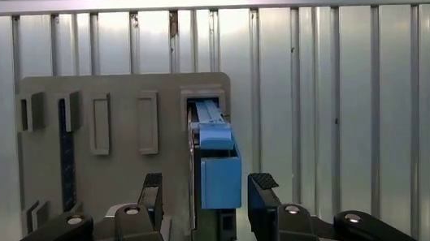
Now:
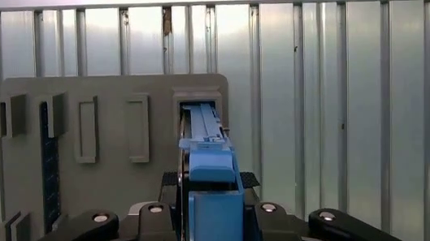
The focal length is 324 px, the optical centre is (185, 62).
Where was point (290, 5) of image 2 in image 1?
[287, 9]
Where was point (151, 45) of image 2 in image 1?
[159, 46]
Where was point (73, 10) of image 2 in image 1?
[87, 14]
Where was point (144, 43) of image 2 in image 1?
[152, 44]
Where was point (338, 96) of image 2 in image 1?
[332, 93]
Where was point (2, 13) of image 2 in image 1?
[21, 16]
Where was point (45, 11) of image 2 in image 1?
[60, 15]
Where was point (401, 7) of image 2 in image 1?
[389, 11]
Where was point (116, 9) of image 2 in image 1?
[127, 13]
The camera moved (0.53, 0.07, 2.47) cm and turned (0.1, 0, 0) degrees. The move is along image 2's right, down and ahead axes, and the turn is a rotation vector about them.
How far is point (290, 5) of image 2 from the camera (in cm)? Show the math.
Match in image 1: (287, 9)
Lens distortion: small
Corrected for the turn = (287, 9) rotated by (-0.1, 0, 0) degrees = (287, 10)
Disparity in y = 10 - 5 = 5 px, too small to triangulate
Depth ≈ 29.4 cm
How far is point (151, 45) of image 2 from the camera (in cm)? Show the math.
Match in image 1: (159, 46)
Lens distortion: small
Corrected for the turn = (159, 46) rotated by (-0.1, 0, 0) degrees = (159, 47)
Disparity in x = 159 - 151 = 8 px, too small to triangulate
Depth ≈ 29.7 cm
